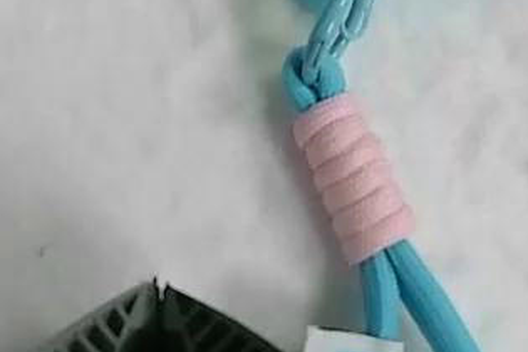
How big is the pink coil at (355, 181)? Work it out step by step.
Physical size ≈ 3.2 cm
Endpoints: (323, 103), (383, 247)
Apparent size = √((383 - 323)² + (247 - 103)²) = 156 px
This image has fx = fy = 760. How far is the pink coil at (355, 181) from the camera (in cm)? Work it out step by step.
Depth = focal length · physical size / apparent size = 760 · 3.2 / 156 = 15.6 cm
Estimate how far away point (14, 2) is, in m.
0.17
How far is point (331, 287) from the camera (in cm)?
16.2
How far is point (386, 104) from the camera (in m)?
0.17
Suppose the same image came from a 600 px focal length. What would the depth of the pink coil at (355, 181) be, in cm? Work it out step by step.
Depth = focal length · physical size / apparent size = 600 · 3.2 / 156 = 12.3 cm
